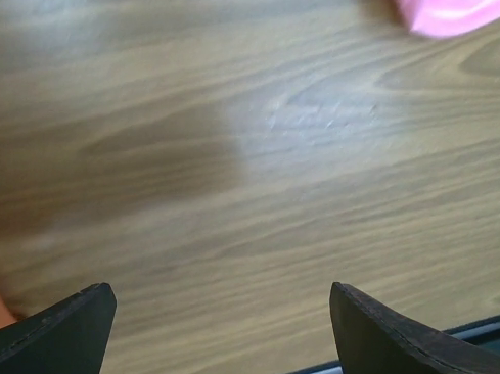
Along the tool's pointing axis, how far past the tip is the pink cloth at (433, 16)? Answer: about 0.106 meters
